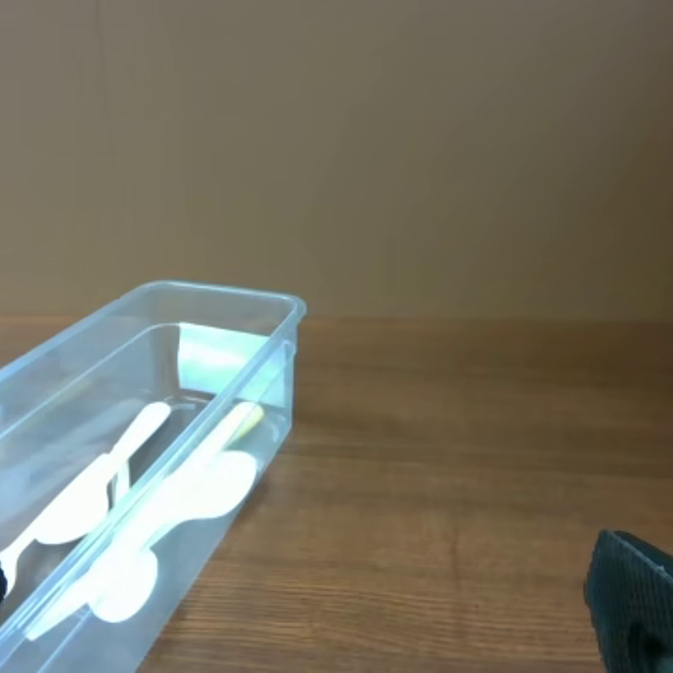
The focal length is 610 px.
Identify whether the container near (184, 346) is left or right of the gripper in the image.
left
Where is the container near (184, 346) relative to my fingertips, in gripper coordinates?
Left 3.4in, then down 5.2in, then forward 13.7in.
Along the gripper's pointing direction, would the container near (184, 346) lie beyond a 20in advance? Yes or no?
No.
